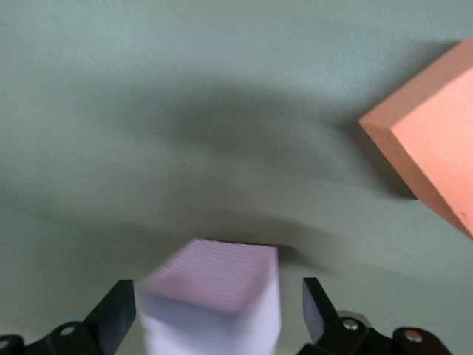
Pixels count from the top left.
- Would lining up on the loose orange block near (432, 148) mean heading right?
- yes
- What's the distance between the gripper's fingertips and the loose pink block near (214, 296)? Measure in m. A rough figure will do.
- 0.03 metres
